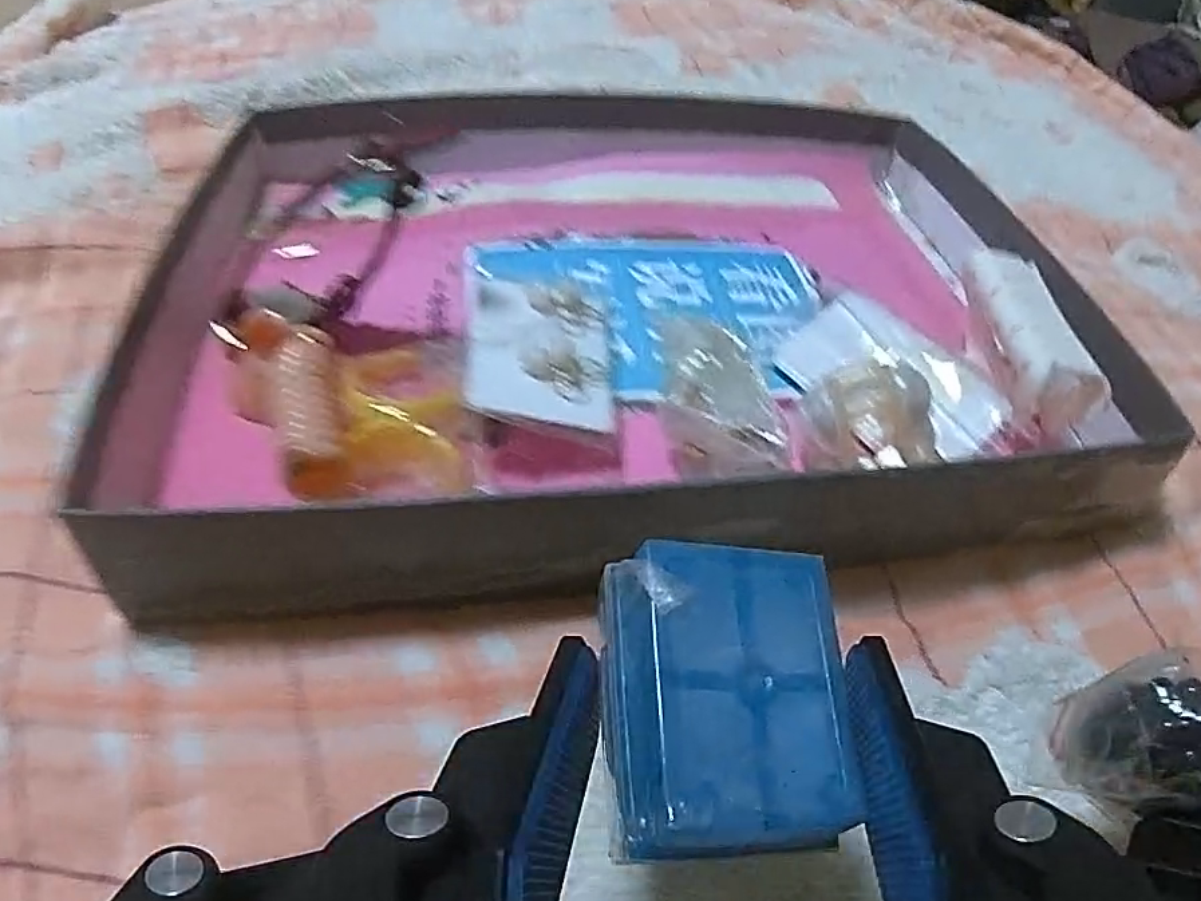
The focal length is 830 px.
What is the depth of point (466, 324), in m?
0.230
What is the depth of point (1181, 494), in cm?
25.7
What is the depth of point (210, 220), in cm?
24.4
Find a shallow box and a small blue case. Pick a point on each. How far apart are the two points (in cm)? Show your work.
Shallow box: at (178, 546), depth ≈ 14.8 cm
Small blue case: at (729, 734), depth ≈ 9.9 cm
Difference in the image plane ≈ 11.7 cm
Depth difference = 14.8 - 9.9 = 4.9 cm
Distance = sqrt(difference in the image plane^2 + depth difference^2) = sqrt(11.7^2 + 4.9^2) = 12.7 cm
